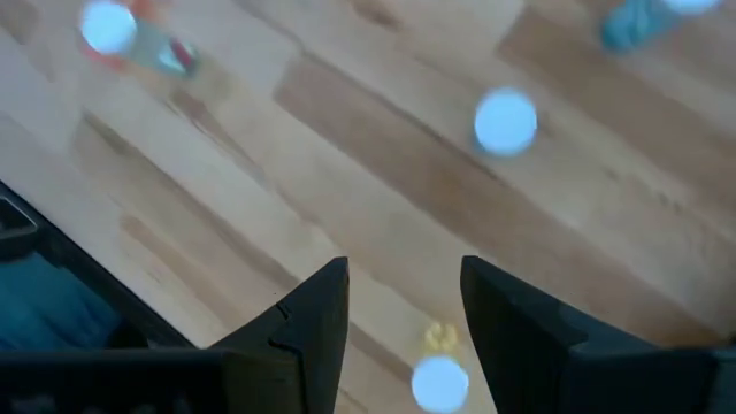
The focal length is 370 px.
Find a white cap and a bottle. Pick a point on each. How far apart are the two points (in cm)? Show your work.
White cap: at (441, 381), depth ≈ 19.2 cm
Bottle: at (642, 17), depth ≈ 18.5 cm
Gap in the image plane ≈ 21.1 cm
Depth gap = 19.2 − 18.5 = 0.7 cm
Straight-line distance = √(gap in the image plane² + depth gap²) = √(21.1² + 0.7²) = 21.1 cm
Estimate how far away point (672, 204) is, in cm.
21.0
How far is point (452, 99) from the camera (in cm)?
22.6
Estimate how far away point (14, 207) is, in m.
0.28
